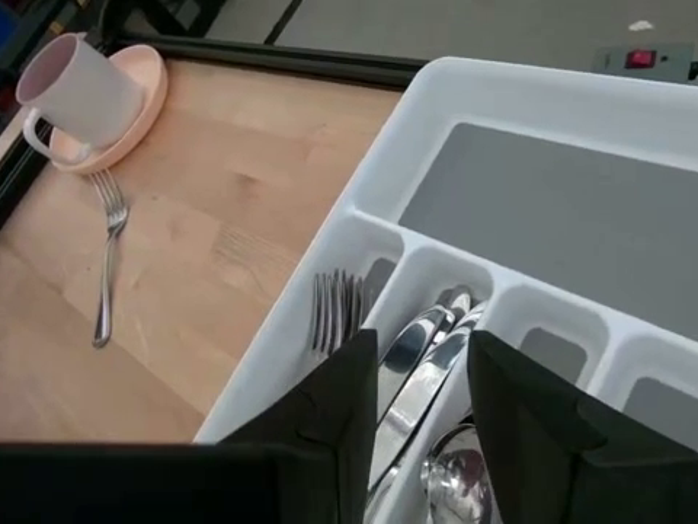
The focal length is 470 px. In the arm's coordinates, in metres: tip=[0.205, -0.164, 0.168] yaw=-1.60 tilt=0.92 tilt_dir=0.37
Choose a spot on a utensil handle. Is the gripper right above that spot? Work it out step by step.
Utensil handle: at (105, 313)
Where the gripper would land: (548, 432)
Error right in the picture ~ -0.385 m
Error up in the picture ~ 0.125 m
Picture right, in the arm's axes = (cos(yaw), sin(yaw)) = (cos(-1.60), sin(-1.60)) = (-0.029, -1.000)
Picture up, in the arm's axes = (-sin(yaw), cos(yaw)) = (1.000, -0.029)
Move = error right * picture right + error up * picture up = -0.385 * (-0.029, -1.000) + 0.125 * (1.000, -0.029) = (0.136, 0.381) m
Target = tip + move = (0.205, -0.164) + (0.136, 0.381) = (0.341, 0.217) m
Distance to move = sqrt(0.136**2 + 0.381**2) = 0.405 m
Lined up (within 0.02 m)? 0.405 >= 0.02, so no
